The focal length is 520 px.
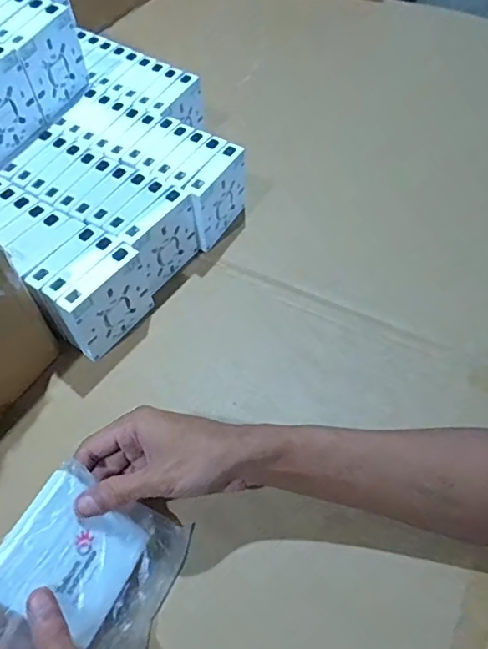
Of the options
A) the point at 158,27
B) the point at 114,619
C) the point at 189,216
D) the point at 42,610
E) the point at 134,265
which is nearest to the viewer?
the point at 42,610

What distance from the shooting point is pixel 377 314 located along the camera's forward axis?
1.752ft

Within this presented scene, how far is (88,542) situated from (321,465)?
0.570ft

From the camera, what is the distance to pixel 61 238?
0.488m

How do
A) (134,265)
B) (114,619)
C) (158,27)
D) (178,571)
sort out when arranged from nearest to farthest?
(114,619), (178,571), (134,265), (158,27)

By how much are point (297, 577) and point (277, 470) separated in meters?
0.094

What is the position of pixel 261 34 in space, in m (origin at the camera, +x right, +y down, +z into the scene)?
(0.032, -0.513, 0.917)

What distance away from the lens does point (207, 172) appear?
53.2 cm

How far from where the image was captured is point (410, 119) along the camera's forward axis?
938 mm

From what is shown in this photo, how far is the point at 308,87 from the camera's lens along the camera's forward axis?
3.178 ft

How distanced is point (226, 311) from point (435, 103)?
61.3 centimetres

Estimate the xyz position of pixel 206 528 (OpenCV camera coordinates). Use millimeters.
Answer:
(-30, 166, 421)

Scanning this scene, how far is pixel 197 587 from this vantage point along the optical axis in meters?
0.397

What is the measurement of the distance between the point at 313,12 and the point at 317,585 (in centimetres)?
90.2

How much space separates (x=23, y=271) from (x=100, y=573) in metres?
0.262

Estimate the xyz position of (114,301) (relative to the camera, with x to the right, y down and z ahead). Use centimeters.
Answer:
(-12.2, -2.1, 48.5)

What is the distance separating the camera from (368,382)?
493 millimetres

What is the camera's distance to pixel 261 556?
1.345 feet

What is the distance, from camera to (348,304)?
542 mm

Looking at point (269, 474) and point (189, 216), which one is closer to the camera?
point (269, 474)

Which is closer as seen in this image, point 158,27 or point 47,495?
point 47,495

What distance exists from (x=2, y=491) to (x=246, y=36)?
32.83 inches

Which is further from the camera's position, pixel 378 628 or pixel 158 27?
pixel 158 27
